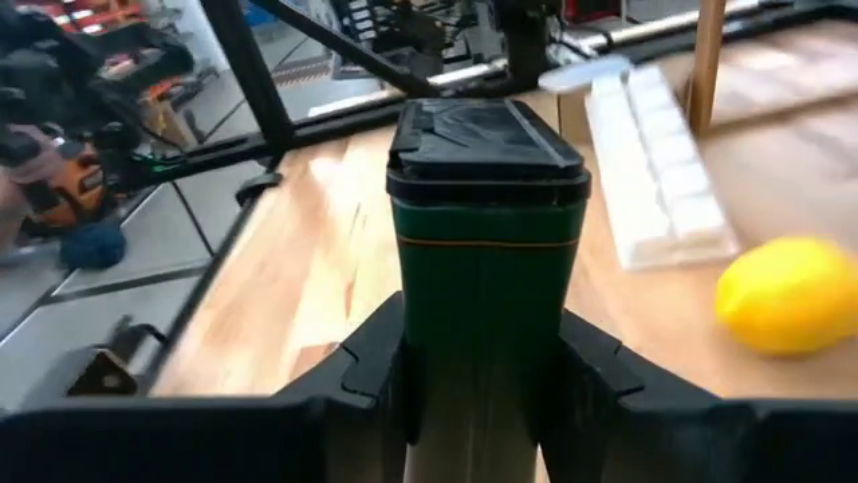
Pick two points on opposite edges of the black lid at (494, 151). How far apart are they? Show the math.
True span ~ 2.9 cm
Edges: (390, 151), (575, 151)
Span in pixels = 575 - 390 = 185 px
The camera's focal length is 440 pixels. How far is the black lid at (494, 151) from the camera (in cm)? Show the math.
Depth = focal length * true span / span in pixels = 440 * 2.9 / 185 = 6.9 cm
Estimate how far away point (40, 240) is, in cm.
255.1
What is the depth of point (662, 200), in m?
0.28
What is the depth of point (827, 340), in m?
0.19
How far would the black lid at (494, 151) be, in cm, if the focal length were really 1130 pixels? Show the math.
Depth = focal length * true span / span in pixels = 1130 * 2.9 / 185 = 17.7 cm
